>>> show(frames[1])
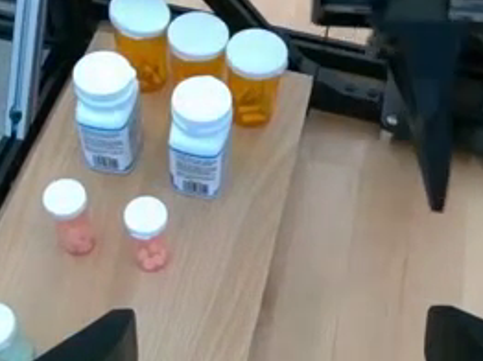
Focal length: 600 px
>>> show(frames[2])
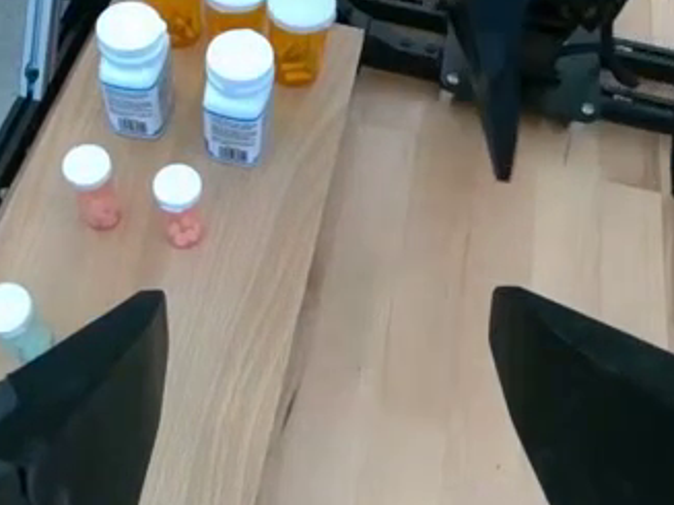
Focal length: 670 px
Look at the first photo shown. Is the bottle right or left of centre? left
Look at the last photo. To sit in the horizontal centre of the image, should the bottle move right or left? right
